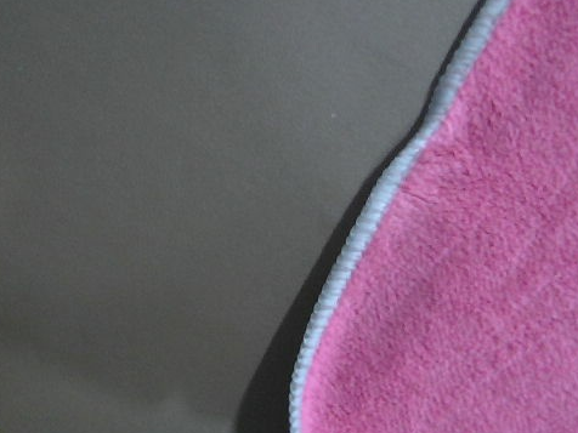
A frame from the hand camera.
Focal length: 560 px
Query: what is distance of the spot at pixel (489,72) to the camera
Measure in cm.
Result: Approximately 16.5 centimetres.
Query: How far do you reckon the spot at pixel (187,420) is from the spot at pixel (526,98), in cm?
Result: Somewhere around 13.8 centimetres.
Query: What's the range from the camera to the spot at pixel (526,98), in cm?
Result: Somewhere near 16.6 centimetres.
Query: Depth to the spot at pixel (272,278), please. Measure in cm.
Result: Around 16.8 centimetres.
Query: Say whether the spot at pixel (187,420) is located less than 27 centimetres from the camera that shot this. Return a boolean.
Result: true
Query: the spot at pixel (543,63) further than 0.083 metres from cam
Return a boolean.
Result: true
